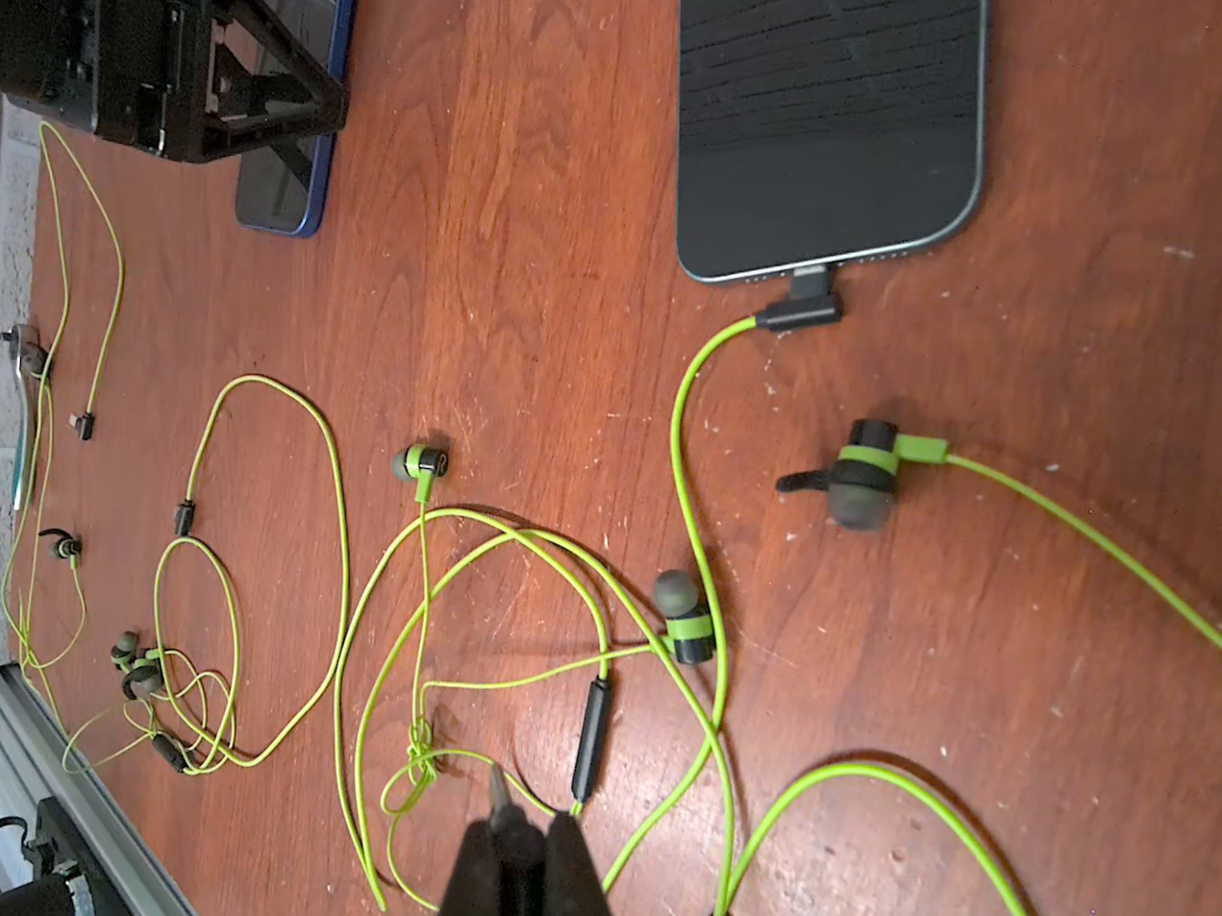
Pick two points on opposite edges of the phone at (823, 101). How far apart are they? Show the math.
Actual size ~ 7.2 cm
Opposite edges: (679, 99), (984, 104)
Size in the image = sqrt((984 - 679)**2 + (104 - 99)**2) = 305 px
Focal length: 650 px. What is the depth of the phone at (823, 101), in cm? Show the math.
Depth = focal length * actual size / size in the image = 650 * 7.2 / 305 = 15.3 cm
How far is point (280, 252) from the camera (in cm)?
31.0
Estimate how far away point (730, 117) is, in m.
0.170
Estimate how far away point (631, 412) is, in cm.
19.3
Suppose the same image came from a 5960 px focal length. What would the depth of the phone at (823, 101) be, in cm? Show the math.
Depth = focal length * actual size / size in the image = 5960 * 7.2 / 305 = 140.7 cm
